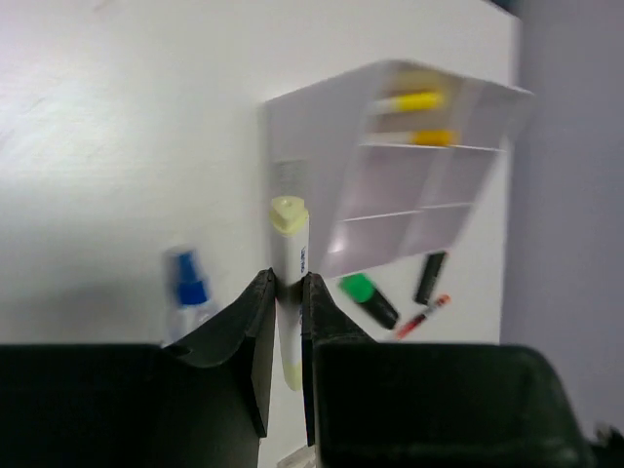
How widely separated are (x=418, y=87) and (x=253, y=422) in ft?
0.877

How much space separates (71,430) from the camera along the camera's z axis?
30 mm

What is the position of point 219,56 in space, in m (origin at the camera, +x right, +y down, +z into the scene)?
(-0.065, -0.140, 0.292)

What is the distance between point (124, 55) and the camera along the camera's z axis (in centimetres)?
25.1

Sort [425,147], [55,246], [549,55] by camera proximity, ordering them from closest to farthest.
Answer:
[55,246], [425,147], [549,55]

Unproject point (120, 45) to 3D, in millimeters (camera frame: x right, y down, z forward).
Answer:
(-121, -126, 249)

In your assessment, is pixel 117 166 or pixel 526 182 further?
pixel 526 182

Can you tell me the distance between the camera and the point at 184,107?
280mm

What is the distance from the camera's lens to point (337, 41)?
1.198 feet

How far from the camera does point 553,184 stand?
62.1 cm

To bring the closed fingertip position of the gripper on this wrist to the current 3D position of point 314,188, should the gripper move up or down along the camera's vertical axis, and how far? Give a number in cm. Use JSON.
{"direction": "up", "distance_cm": 5.2}

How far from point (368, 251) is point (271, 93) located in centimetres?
16.5

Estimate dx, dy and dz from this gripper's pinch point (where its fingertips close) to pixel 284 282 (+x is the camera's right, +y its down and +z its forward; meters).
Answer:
(-0.002, 0.000, -0.008)

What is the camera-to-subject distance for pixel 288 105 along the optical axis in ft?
0.957

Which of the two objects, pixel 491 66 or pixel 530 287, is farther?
pixel 530 287

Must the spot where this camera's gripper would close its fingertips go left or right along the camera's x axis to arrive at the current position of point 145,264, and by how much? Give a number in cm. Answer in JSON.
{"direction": "left", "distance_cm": 10.9}

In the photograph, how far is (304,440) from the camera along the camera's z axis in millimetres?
391

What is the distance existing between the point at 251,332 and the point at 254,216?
246mm

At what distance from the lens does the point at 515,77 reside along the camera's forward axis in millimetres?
645

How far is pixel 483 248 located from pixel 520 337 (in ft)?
0.729

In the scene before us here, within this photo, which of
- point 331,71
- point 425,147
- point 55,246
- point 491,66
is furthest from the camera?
point 491,66

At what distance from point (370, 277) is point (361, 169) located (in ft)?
0.508

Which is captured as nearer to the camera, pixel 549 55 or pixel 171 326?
pixel 171 326

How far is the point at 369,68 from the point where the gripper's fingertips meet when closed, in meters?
0.146

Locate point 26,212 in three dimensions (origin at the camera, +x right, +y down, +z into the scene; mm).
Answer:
(-166, -15, 227)

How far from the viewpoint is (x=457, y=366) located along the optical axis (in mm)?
33

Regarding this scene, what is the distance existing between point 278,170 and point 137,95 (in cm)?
11.4
